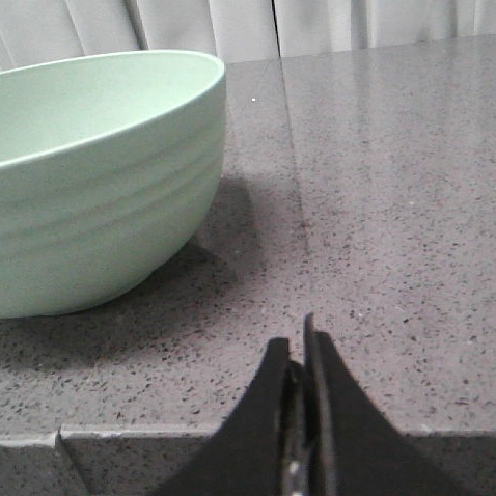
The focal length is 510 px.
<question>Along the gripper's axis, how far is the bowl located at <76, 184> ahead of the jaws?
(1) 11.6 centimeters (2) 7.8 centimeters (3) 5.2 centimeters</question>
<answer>2</answer>
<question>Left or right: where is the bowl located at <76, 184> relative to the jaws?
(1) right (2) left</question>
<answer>2</answer>
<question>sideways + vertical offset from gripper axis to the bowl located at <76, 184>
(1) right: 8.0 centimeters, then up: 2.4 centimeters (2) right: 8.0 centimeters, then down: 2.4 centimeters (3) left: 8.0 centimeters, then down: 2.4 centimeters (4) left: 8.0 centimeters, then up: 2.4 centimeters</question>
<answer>4</answer>
